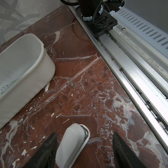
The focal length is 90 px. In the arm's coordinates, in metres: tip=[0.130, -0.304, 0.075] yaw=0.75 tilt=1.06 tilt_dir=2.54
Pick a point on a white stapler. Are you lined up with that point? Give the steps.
White stapler: pixel (72, 143)
Where the gripper would land if lowered vertically: (99, 140)
Offset right in the picture ≈ -0.026 m
Offset up in the picture ≈ -0.004 m
Picture right, in the arm's axes = (cos(yaw), sin(yaw)) = (cos(0.75), sin(0.75)) = (0.732, 0.682)
Picture up, in the arm's axes = (-sin(yaw), cos(yaw)) = (-0.682, 0.732)
Move = offset right * picture right + offset up * picture up = -0.026 * (0.732, 0.682) + (-0.004) * (-0.682, 0.732) = (-0.016, -0.021) m
New position = tip + move = (0.130, -0.304) + (-0.016, -0.021) = (0.114, -0.325) m
Distance to move = sqrt((-0.016)^2 + (-0.021)^2) = 0.026 m
Lined up (within 0.02 m)? 0.026 >= 0.02, so no
